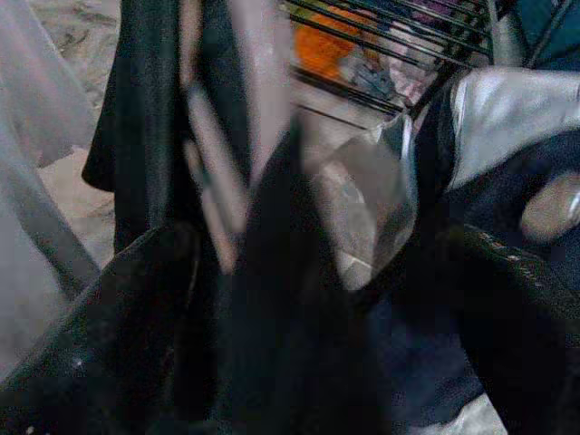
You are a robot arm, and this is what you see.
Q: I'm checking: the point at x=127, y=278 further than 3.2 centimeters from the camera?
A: yep
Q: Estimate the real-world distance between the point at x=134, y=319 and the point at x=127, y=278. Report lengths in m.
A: about 0.008 meters
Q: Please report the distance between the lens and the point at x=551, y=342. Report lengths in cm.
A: about 6.2 centimeters
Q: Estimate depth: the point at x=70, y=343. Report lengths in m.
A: about 0.056 meters
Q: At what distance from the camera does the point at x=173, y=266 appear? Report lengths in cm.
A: about 8.3 centimeters
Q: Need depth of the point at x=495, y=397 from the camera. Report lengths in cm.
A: about 7.7 centimeters
